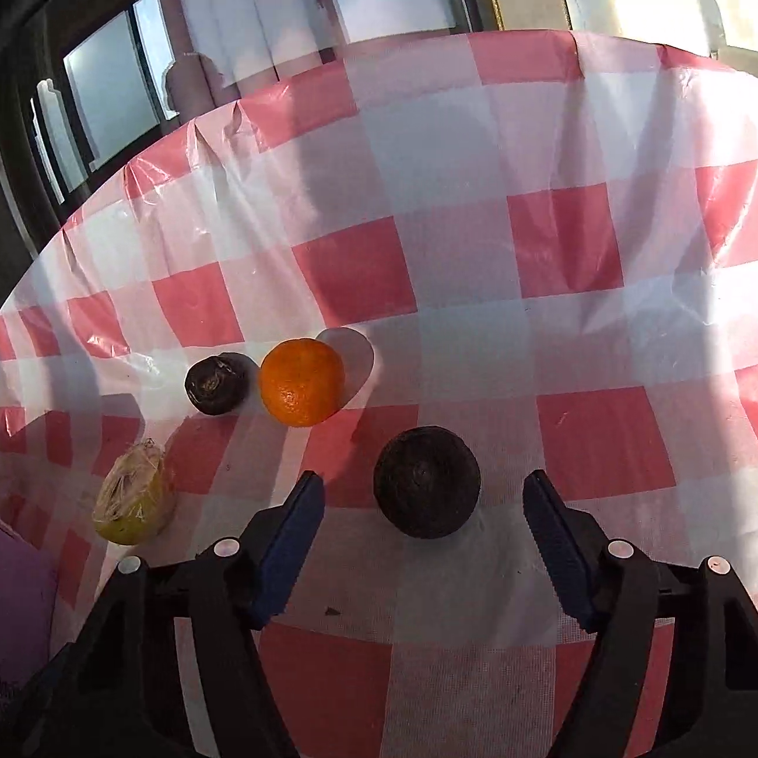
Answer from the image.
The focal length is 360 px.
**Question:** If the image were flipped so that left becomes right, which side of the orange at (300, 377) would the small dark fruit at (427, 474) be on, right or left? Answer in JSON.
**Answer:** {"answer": "left"}

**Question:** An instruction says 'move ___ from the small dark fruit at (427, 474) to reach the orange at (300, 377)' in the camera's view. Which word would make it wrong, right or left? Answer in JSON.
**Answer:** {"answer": "right"}

